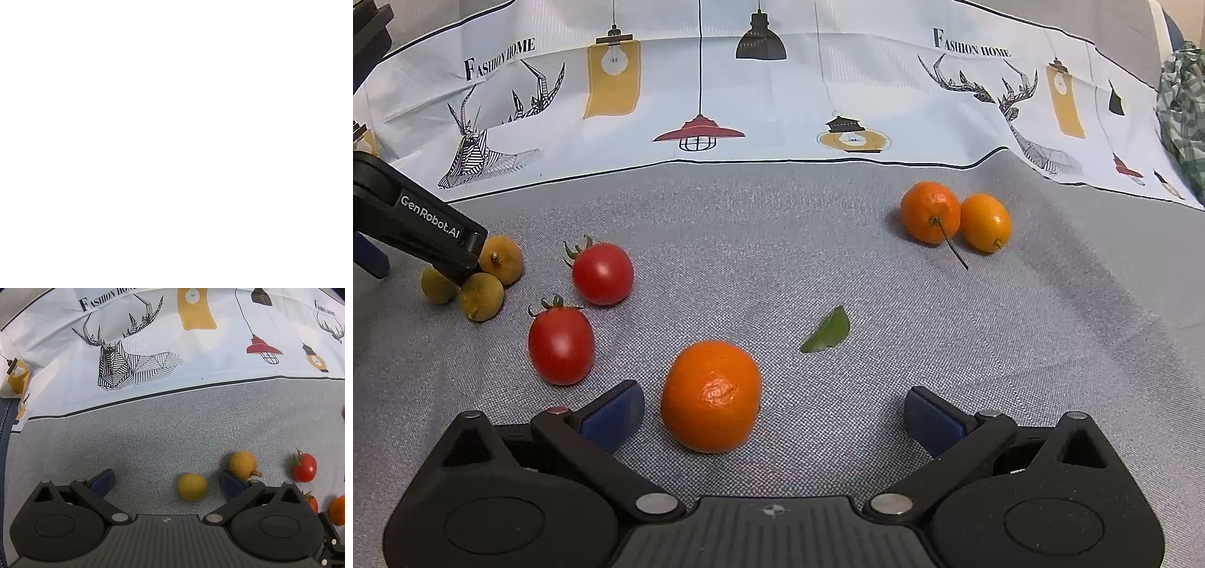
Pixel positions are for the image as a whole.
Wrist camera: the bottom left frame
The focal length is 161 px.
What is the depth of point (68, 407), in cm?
20.1
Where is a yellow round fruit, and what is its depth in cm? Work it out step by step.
Location: (192, 487)
Opposite edges: (177, 487), (208, 487)
Size in the image = 208 − 177 = 31 px
Actual size ≈ 2.8 cm
Depth = focal length × actual size ÷ size in the image = 161 × 2.8 ÷ 31 = 14.5 cm
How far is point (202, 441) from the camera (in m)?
0.16
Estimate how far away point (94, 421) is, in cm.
18.7
